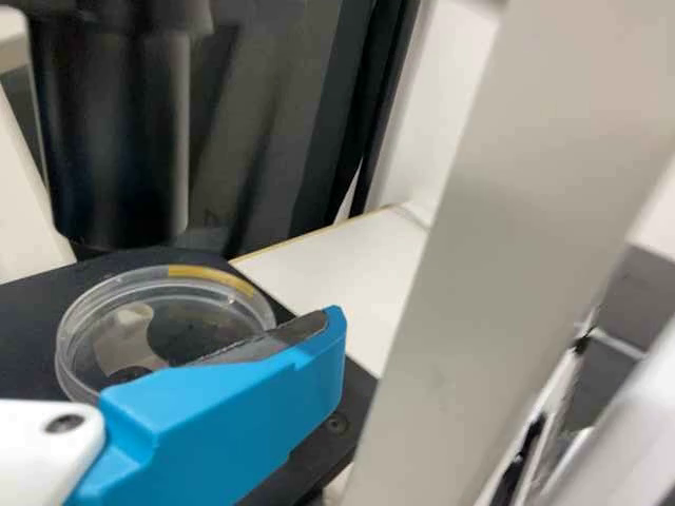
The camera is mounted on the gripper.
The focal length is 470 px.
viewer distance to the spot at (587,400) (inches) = 14.3
